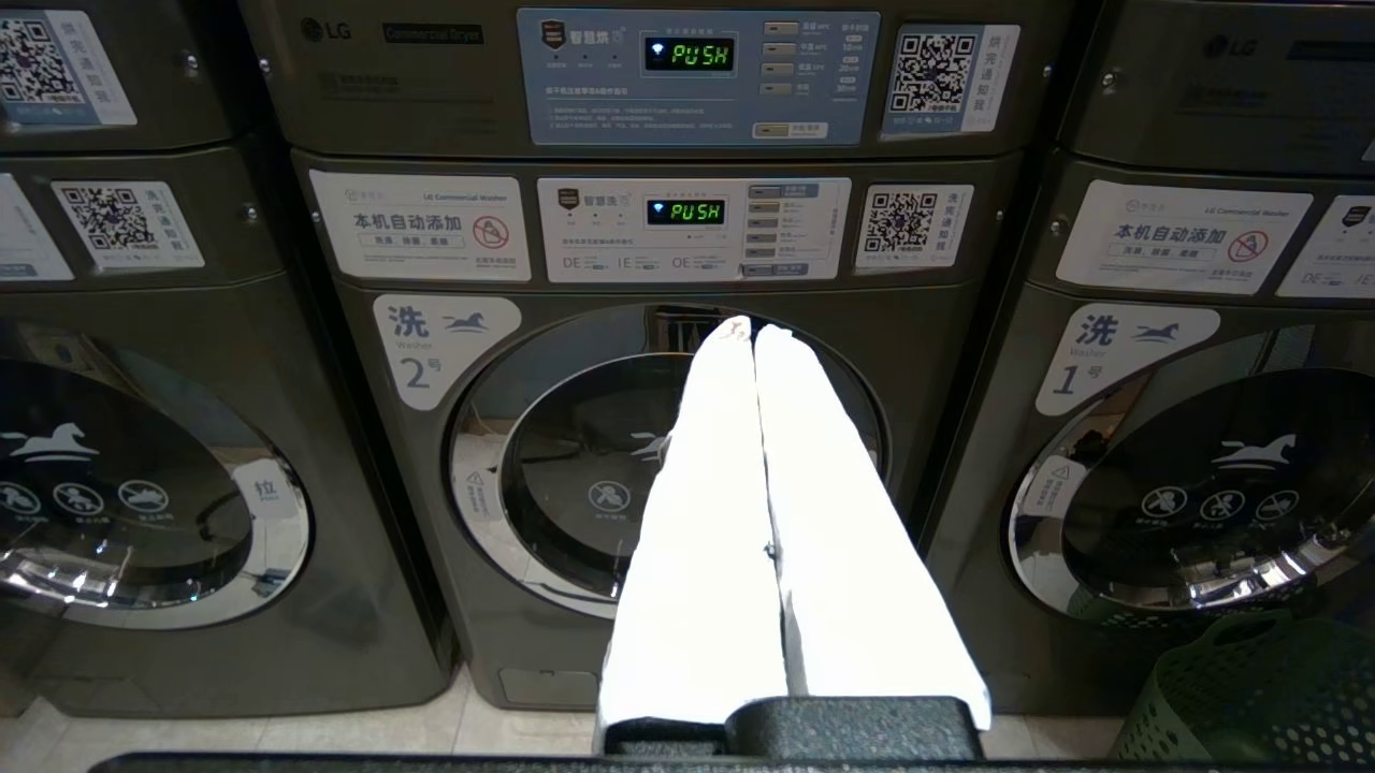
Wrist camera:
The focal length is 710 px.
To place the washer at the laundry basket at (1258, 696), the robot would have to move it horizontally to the right in the image.
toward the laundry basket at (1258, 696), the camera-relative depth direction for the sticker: farther
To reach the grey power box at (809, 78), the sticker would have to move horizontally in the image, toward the left.
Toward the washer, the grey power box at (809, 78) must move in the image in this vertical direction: down.
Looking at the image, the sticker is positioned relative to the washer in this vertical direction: up.
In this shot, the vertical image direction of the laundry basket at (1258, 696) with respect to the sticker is down.
